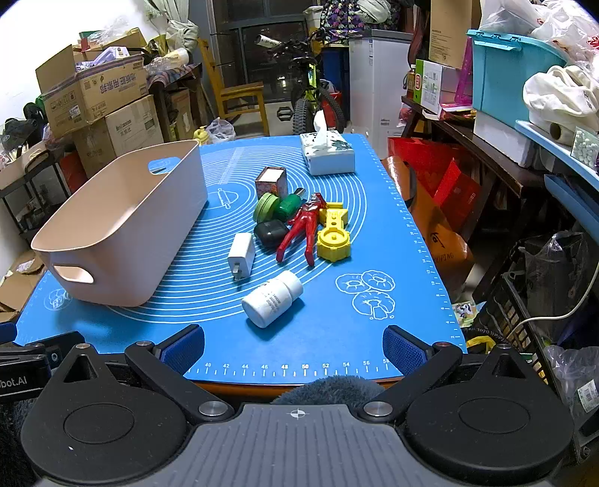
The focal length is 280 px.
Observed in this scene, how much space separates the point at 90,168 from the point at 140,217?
1.101 m

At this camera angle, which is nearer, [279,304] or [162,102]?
[279,304]

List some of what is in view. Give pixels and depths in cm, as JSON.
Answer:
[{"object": "bottle", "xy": [273, 298], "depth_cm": 27.7}, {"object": "bin", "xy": [123, 232], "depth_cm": 25.5}]

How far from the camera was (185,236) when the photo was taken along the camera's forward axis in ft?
1.323

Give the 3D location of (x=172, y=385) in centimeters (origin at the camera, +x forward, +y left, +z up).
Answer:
(6.5, 3.4, -3.3)

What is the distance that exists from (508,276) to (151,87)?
1.626m

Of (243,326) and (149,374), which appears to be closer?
(149,374)

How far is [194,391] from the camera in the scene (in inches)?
2.51

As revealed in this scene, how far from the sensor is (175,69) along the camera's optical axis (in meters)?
1.210

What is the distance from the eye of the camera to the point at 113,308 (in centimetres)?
32.2

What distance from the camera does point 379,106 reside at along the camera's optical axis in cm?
136.1

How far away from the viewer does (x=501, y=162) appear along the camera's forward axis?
56.5 centimetres

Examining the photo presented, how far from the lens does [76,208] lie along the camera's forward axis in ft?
1.163

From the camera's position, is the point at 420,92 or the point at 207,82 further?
the point at 207,82

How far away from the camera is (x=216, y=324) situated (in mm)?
298

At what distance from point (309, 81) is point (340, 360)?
4.289 ft

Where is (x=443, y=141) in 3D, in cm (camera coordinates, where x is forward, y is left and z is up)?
(109.4, -67.8, 57.5)

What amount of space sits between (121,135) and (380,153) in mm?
1409
